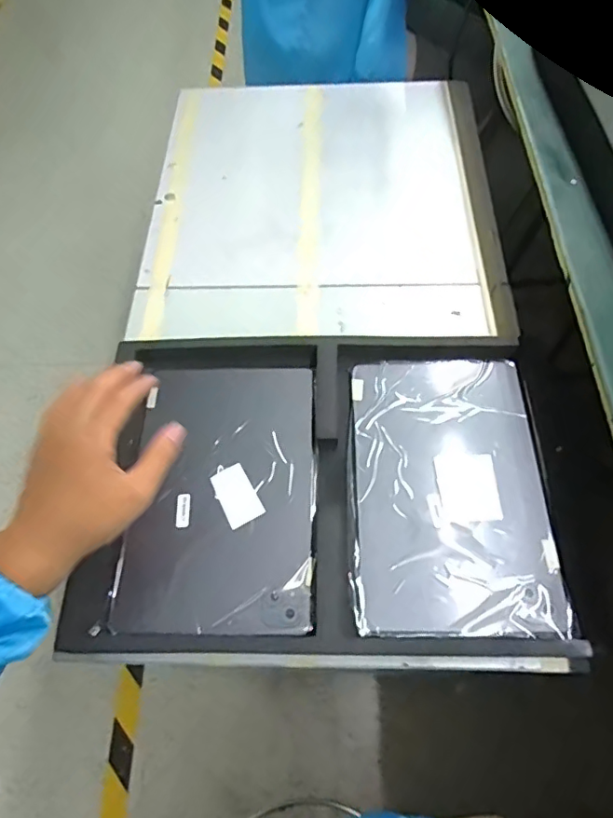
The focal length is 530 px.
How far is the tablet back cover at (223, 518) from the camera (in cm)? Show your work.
Edge pixels: (211, 368), (211, 635)
Actual span ≈ 24.9 cm
Span in pixels = 635 − 368 = 267 px
Distance from the camera = focal length × actual span / span in pixels = 530 × 24.9 / 267 = 49.4 cm
